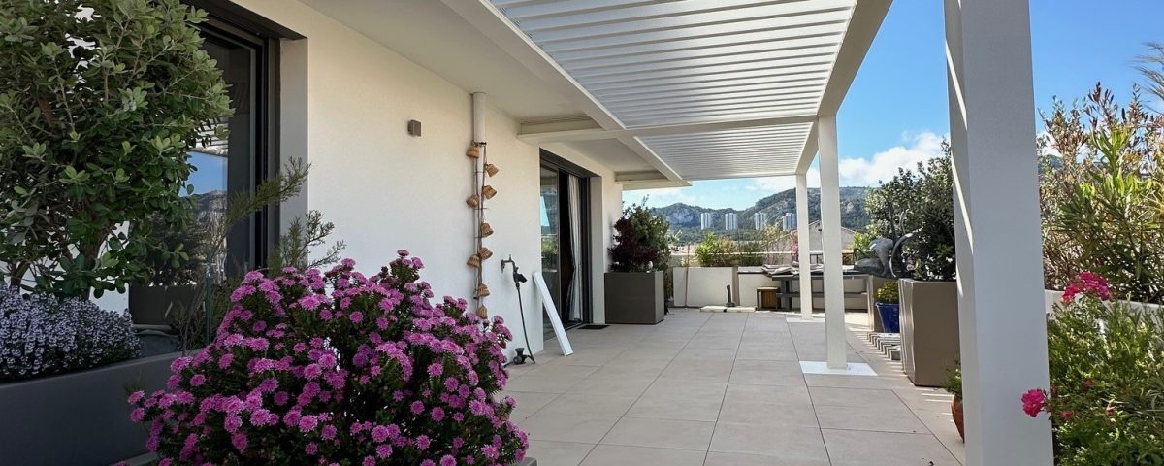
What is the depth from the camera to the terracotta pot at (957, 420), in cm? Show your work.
Edges: (957, 394), (961, 441)
Physical span across the view ≈ 24.6 cm
Span in pixels = √((961 − 957)² + (441 − 394)²) = 47 px
Focal length ≈ 620 px
Distance = focal length × physical span ÷ span in pixels = 620 × 24.6 ÷ 47 = 324.5 cm
